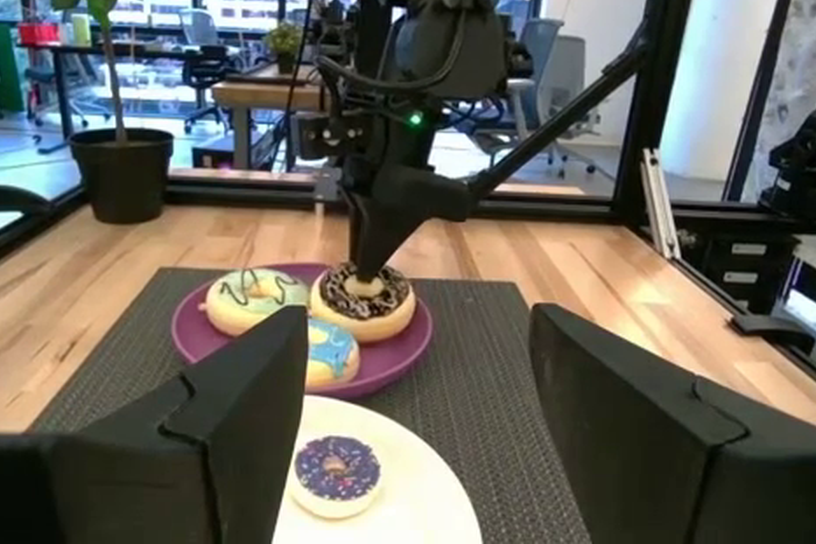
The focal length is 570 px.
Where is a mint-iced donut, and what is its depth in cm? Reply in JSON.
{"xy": [253, 292], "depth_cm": 45.4}
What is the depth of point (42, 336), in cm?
44.1
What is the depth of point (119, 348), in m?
0.430
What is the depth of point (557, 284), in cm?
58.5
